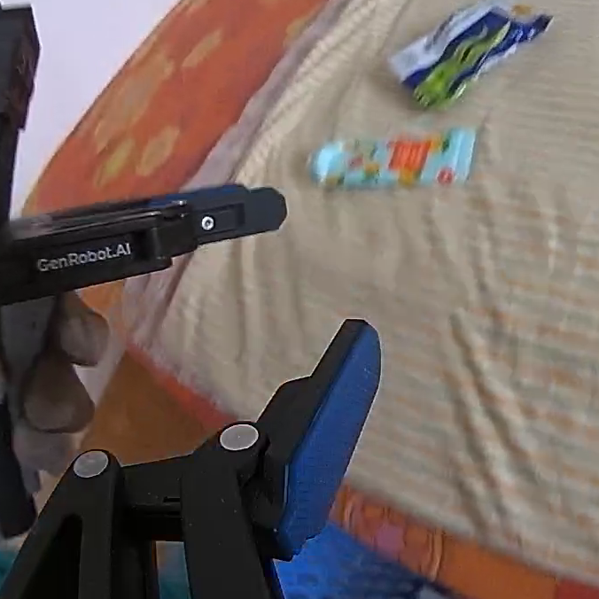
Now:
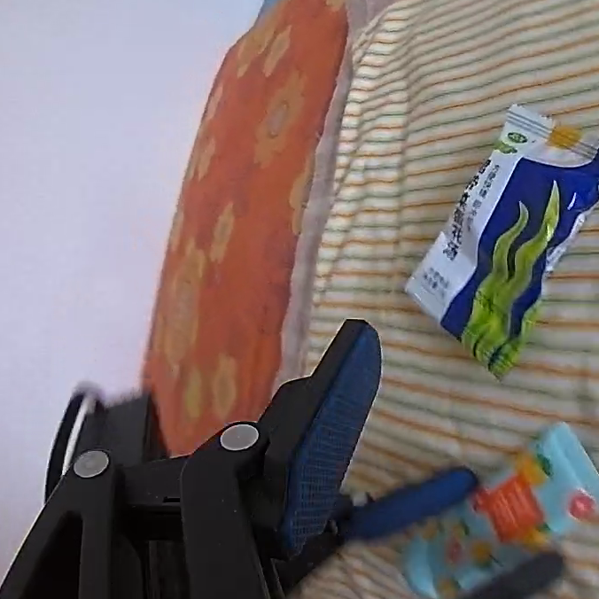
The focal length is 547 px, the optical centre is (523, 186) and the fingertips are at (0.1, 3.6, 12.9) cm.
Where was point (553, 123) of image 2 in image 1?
[516, 3]
